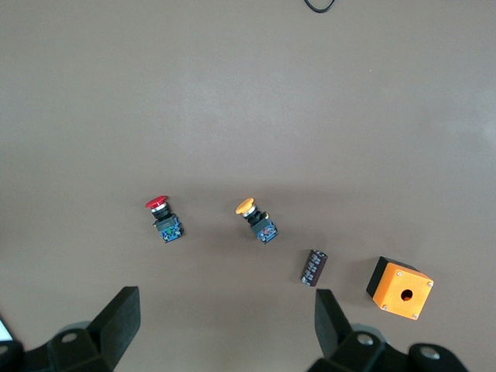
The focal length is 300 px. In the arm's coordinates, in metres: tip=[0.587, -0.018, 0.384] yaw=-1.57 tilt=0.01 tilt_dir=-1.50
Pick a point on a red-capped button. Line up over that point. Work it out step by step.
Red-capped button: pixel (163, 218)
Spot straight below the gripper: (238, 195)
Gap right in the image ≈ -0.133 m
Gap up in the image ≈ -0.037 m
Image right, in the arm's axes = (cos(yaw), sin(yaw)) = (cos(-1.57), sin(-1.57)) = (0.001, -1.000)
Image up, in the arm's axes = (-sin(yaw), cos(yaw)) = (1.000, 0.001)
Move = gap right * image right + gap up * image up = -0.133 * (0.001, -1.000) + (-0.037) * (1.000, 0.001) = (-0.037, 0.133) m
Target = tip + move = (0.587, -0.018) + (-0.037, 0.133) = (0.550, 0.115) m
Length of the move = sqrt((-0.037)^2 + 0.133^2) = 0.138 m
Already lined up (within 0.02 m)? 0.138 >= 0.02, so no
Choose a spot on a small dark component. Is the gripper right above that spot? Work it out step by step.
Small dark component: pixel (313, 267)
Spot straight below the gripper: (238, 195)
Gap right in the image ≈ 0.134 m
Gap up in the image ≈ -0.131 m
Image right, in the arm's axes = (cos(yaw), sin(yaw)) = (cos(-1.57), sin(-1.57)) = (0.001, -1.000)
Image up, in the arm's axes = (-sin(yaw), cos(yaw)) = (1.000, 0.001)
Move = gap right * image right + gap up * image up = 0.134 * (0.001, -1.000) + (-0.131) * (1.000, 0.001) = (-0.131, -0.134) m
Target = tip + move = (0.587, -0.018) + (-0.131, -0.134) = (0.456, -0.152) m
Length of the move = sqrt((-0.131)^2 + (-0.134)^2) = 0.187 m
Lined up (within 0.02 m)? 0.187 >= 0.02, so no
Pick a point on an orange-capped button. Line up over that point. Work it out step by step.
Orange-capped button: pixel (257, 218)
Spot straight below the gripper: (238, 195)
Gap right in the image ≈ 0.033 m
Gap up in the image ≈ -0.038 m
Image right, in the arm's axes = (cos(yaw), sin(yaw)) = (cos(-1.57), sin(-1.57)) = (0.001, -1.000)
Image up, in the arm's axes = (-sin(yaw), cos(yaw)) = (1.000, 0.001)
Move = gap right * image right + gap up * image up = 0.033 * (0.001, -1.000) + (-0.038) * (1.000, 0.001) = (-0.038, -0.033) m
Target = tip + move = (0.587, -0.018) + (-0.038, -0.033) = (0.549, -0.051) m
Length of the move = sqrt((-0.038)^2 + (-0.033)^2) = 0.050 m
Already lined up (within 0.02 m)? 0.050 >= 0.02, so no
